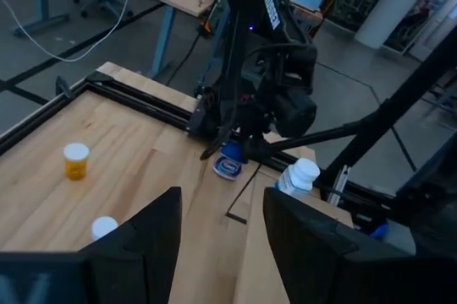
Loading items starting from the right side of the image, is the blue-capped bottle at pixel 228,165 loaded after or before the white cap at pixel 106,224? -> before
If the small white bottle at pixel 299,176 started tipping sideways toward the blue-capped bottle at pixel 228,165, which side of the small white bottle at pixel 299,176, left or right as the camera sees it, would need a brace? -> left
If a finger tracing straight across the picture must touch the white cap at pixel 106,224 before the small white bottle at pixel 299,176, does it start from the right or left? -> left
